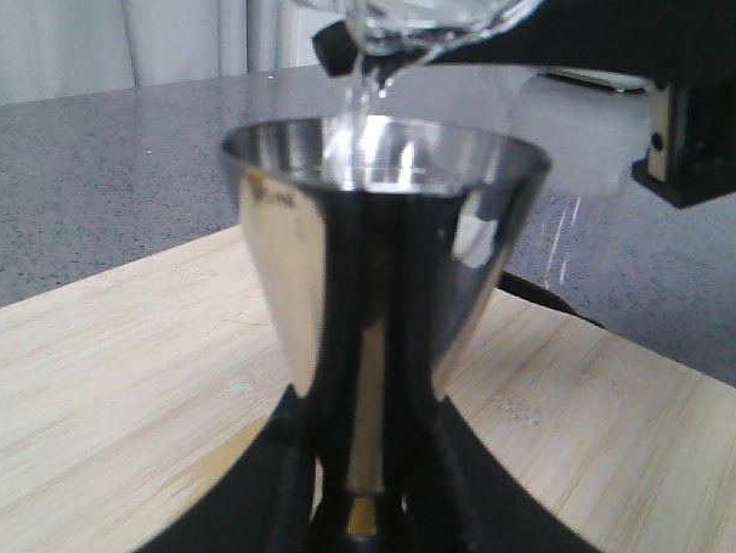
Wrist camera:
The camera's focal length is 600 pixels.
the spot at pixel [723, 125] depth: 13.4cm
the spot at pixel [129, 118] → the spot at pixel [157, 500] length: 43.7cm
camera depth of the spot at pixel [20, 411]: 21.0cm
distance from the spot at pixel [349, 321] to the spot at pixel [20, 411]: 18.2cm
